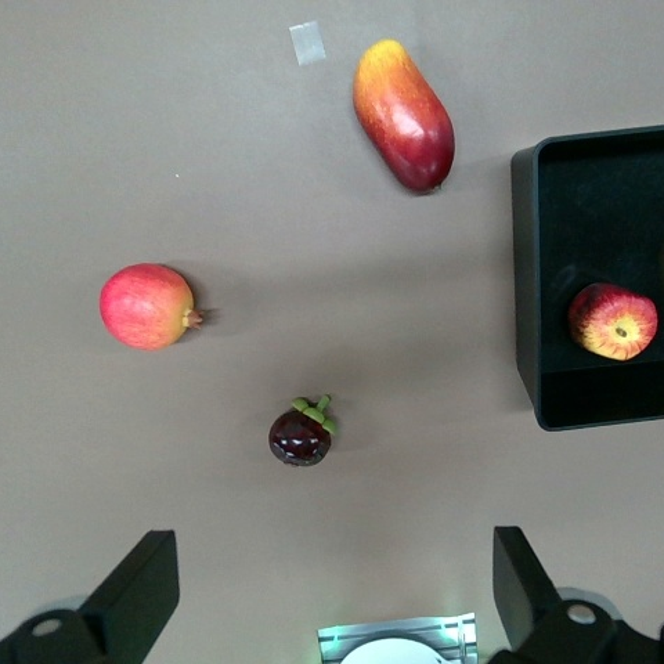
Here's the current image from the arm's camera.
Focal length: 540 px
Query: how far left or right do the fingers have to go to be in line with the apple near (612, 321)
In cm, please.
Result: 21.8 to the right
Query: As the gripper's camera sees it, which way, up or down, to aim at the apple near (612, 321)?
Result: up
